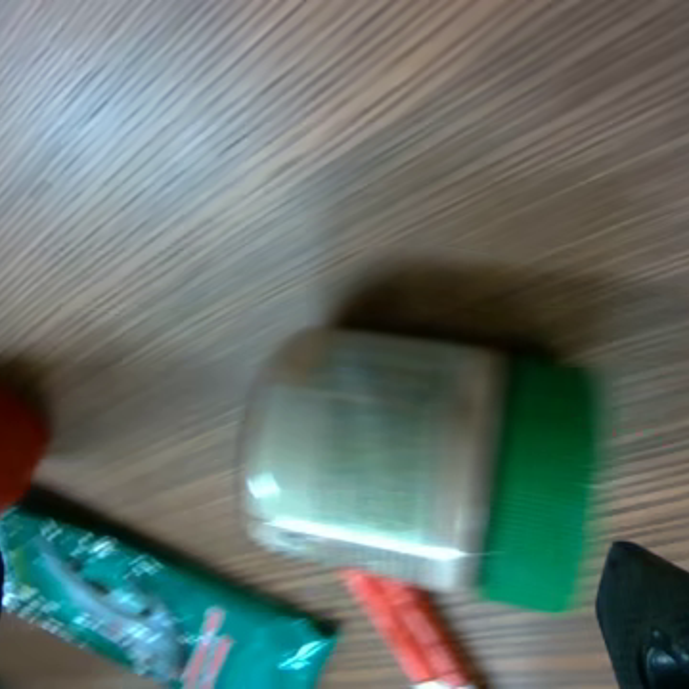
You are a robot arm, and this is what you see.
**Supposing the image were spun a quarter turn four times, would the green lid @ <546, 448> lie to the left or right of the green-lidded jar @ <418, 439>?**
Right.

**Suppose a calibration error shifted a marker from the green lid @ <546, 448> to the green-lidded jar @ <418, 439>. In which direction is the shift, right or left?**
Left.

